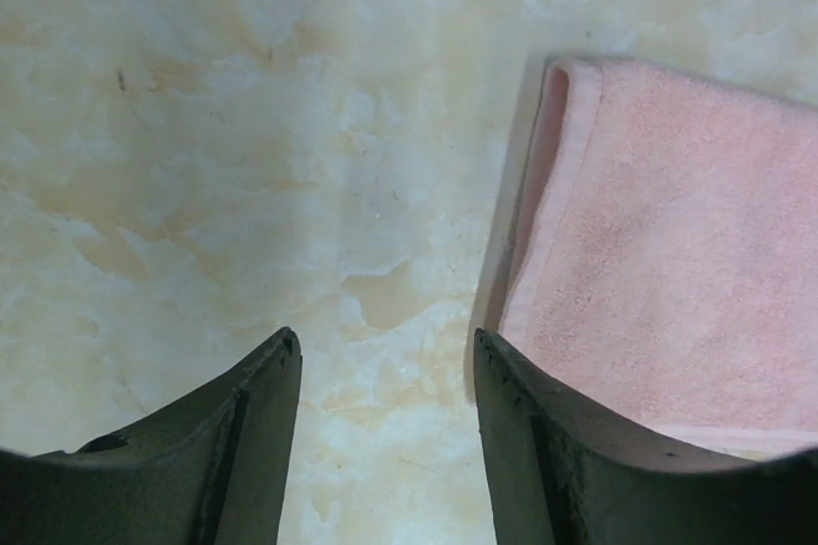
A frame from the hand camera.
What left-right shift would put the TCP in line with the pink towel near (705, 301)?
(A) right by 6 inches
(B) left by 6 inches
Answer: A
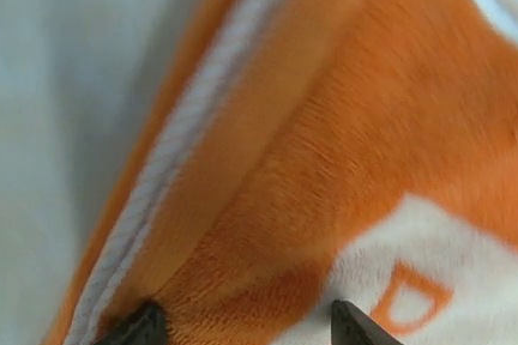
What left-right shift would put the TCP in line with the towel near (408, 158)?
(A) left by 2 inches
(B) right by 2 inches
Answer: B
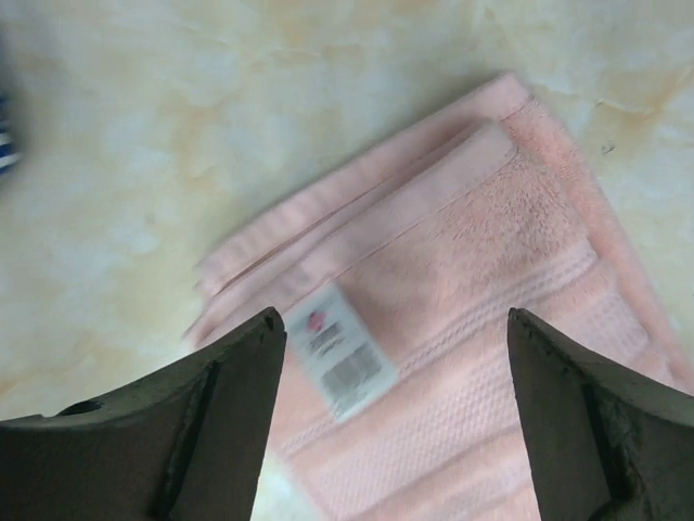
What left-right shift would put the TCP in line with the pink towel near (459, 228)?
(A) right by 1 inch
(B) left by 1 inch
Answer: A
